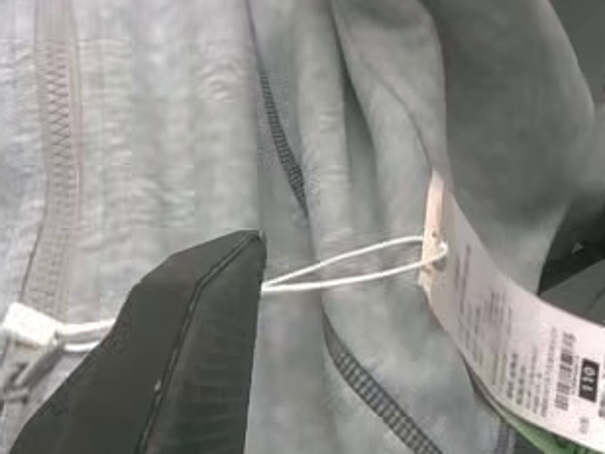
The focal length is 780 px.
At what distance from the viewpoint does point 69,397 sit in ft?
0.23

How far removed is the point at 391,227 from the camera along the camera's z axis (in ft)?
0.55

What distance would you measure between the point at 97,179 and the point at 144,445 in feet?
0.32

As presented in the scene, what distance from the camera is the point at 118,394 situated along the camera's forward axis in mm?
70

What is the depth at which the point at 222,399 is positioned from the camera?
0.270 ft

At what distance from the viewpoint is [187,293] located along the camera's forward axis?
0.268ft

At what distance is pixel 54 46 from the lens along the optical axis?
16.5 centimetres

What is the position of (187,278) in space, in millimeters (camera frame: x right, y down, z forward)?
(-12, 5, 86)

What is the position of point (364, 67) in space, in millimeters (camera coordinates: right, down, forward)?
(14, -37, 177)

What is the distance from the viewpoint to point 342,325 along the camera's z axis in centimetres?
15.9

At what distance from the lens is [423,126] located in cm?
17.6

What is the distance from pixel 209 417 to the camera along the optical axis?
0.08 meters

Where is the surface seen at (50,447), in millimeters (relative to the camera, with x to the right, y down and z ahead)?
(-21, 18, 66)
